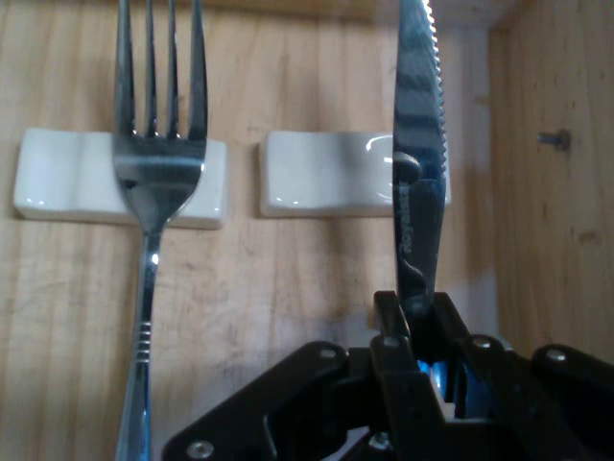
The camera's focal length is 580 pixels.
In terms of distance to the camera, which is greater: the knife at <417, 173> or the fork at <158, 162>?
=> Farther: the fork
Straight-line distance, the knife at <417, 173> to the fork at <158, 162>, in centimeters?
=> Straight line: 9.3 centimeters.
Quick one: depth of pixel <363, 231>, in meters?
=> Looks like 0.237 meters.
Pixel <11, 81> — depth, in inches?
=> It's 9.1 inches away.
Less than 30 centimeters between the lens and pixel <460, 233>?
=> Yes
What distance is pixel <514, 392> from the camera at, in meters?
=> 0.112 meters or so.
